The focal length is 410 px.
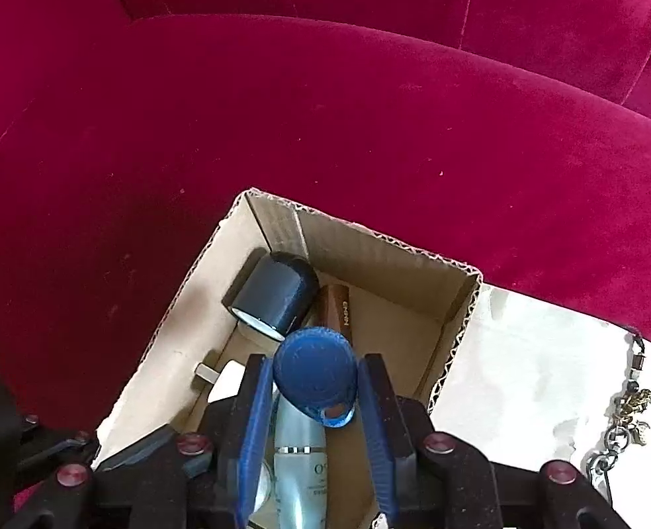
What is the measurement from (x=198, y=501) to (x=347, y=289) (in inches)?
6.44

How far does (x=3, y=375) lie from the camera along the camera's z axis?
22.6 centimetres

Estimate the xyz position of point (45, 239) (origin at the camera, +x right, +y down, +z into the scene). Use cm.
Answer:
(-22.8, -2.0, 27.4)

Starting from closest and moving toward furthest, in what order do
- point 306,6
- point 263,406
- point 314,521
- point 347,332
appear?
point 263,406 → point 314,521 → point 347,332 → point 306,6

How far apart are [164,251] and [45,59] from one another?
0.359 m

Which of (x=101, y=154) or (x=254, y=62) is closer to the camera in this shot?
(x=101, y=154)

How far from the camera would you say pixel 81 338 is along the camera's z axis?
9.30 inches

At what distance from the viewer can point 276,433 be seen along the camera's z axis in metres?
0.186

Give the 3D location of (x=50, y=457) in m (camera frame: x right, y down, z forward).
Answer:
(-0.124, 0.088, 0.138)

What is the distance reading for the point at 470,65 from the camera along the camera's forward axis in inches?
12.41

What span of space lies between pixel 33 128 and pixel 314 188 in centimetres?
33.9

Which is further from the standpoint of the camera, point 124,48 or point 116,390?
point 124,48

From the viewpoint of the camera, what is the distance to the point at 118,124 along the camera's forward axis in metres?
0.323

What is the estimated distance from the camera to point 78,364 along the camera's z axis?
8.99 inches

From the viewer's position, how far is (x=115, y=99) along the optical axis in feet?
1.123

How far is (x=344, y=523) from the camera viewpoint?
178 millimetres

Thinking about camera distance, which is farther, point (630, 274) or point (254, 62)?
point (254, 62)

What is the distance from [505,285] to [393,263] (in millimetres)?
89

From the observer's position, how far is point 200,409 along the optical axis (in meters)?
0.212

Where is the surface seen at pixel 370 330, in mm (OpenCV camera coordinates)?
(25, 36, 220)

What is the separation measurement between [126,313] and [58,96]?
315 mm

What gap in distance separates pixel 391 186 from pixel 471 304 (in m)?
0.130

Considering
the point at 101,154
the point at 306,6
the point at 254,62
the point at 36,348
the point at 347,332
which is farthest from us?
the point at 306,6
